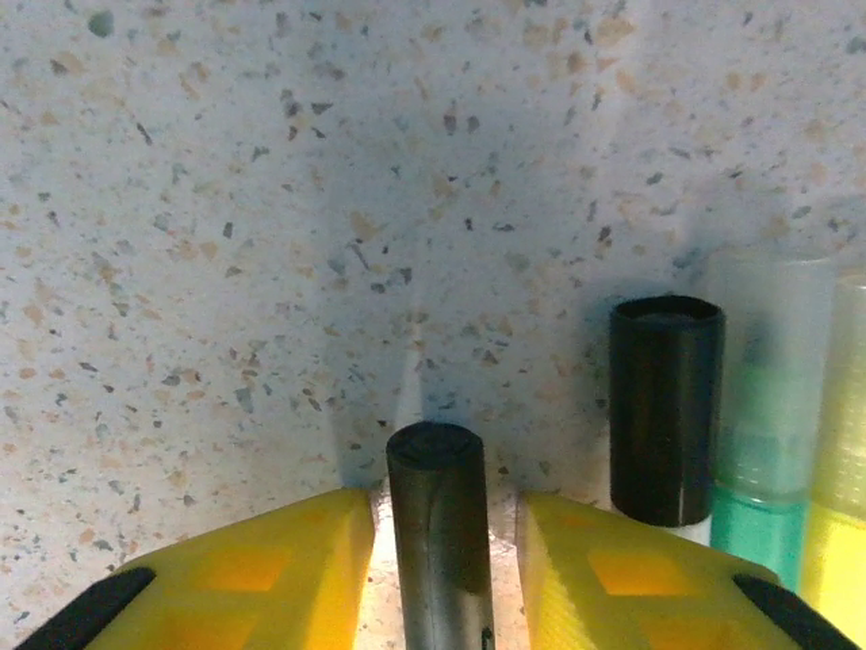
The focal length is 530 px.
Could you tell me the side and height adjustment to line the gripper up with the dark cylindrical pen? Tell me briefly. Go 0.00 m left and 0.02 m up.
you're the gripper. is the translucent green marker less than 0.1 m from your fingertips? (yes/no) yes
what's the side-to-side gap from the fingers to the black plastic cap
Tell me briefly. From here, 0.03 m right.
